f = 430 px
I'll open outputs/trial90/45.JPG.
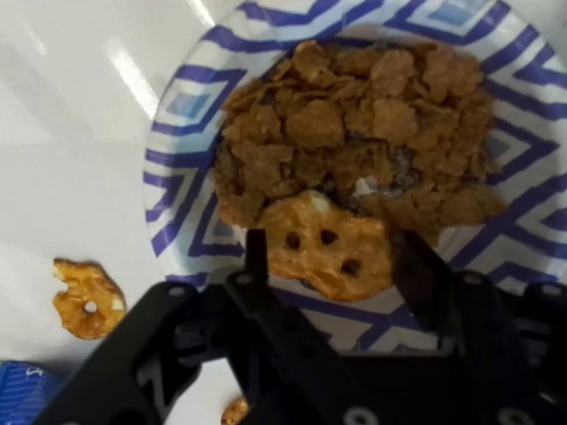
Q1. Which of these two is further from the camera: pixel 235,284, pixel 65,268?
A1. pixel 65,268

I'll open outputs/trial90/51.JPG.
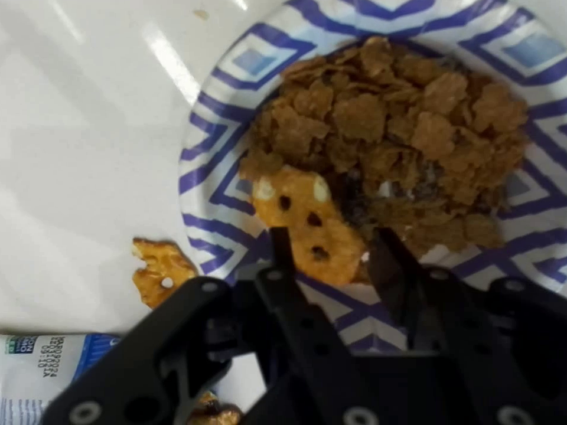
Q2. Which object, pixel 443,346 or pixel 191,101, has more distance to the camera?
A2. pixel 191,101

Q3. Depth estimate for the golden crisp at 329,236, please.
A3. 0.164 metres

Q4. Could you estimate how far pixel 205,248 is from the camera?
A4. 0.167 metres

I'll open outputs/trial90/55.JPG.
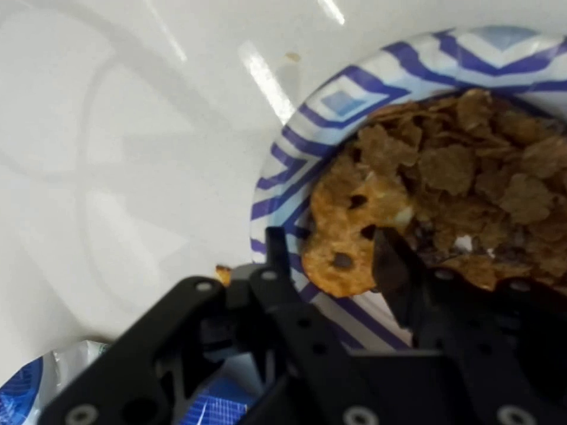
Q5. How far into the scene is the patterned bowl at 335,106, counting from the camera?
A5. 0.154 metres

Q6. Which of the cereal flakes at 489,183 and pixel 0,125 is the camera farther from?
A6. pixel 0,125

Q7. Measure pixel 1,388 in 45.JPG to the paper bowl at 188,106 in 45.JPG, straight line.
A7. 0.166 metres

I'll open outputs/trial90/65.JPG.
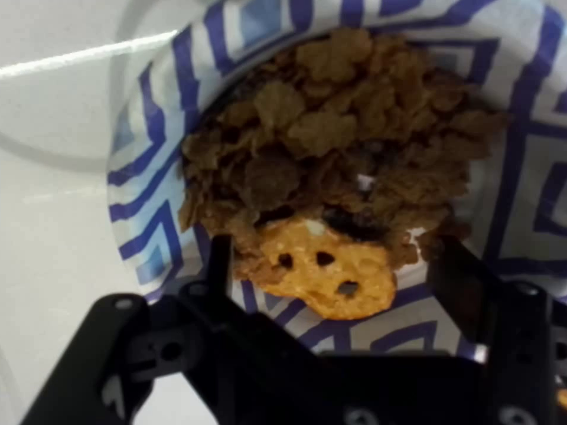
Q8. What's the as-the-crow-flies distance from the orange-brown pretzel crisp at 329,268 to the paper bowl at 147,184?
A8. 0.070 metres

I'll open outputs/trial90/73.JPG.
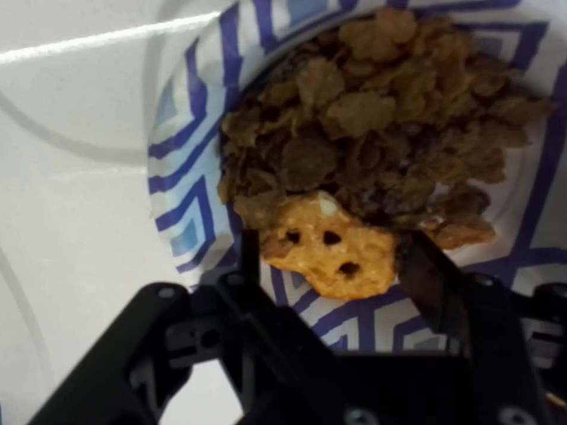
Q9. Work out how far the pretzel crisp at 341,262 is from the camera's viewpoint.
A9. 0.169 metres

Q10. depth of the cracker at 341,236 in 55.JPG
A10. 0.181 metres

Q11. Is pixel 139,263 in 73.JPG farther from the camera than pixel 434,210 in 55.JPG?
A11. yes

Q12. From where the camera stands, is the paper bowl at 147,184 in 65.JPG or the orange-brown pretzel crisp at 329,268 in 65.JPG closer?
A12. the paper bowl

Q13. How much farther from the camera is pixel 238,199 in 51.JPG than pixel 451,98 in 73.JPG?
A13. 0.043 metres

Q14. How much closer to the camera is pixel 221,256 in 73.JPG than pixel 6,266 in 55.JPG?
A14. 0.112 metres

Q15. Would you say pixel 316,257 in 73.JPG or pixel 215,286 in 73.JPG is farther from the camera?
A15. pixel 316,257 in 73.JPG

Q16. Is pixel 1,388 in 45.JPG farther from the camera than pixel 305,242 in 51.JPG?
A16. yes

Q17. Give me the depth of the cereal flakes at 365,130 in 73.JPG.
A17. 0.138 metres

